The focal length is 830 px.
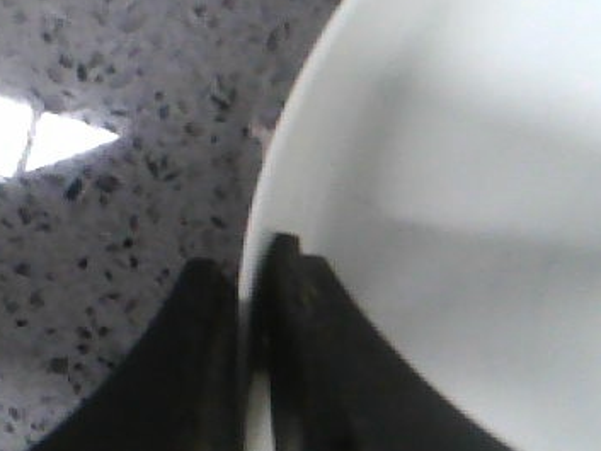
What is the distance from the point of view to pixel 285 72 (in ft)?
0.406

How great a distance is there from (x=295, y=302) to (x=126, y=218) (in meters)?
0.036

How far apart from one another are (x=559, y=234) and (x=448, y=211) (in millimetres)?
18

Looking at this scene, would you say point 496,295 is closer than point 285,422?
No

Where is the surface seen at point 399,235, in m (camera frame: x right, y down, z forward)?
(0.016, 0.001, 0.134)

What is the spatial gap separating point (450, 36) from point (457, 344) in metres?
0.049

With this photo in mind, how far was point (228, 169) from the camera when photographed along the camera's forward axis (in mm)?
127

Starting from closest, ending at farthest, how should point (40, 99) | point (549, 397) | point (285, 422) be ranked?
point (285, 422) → point (40, 99) → point (549, 397)

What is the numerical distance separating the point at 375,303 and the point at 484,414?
0.025 meters

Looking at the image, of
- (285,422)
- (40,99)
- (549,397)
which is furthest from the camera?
(549,397)

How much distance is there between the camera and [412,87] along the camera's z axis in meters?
0.128

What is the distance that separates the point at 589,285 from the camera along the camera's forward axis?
13.9 centimetres

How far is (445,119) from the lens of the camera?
130 millimetres

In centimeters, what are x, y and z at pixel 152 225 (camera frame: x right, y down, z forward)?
(-2.3, 0.0, 12.9)

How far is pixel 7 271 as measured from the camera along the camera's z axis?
0.129m

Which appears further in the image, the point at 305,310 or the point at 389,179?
the point at 389,179

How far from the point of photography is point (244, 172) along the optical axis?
0.127 metres

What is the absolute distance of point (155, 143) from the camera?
0.125 metres

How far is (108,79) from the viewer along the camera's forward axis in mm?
122

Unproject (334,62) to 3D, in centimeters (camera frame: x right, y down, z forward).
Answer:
(0.5, -2.4, 12.2)

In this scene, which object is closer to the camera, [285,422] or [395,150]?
[285,422]

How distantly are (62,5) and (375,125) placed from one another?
0.051m
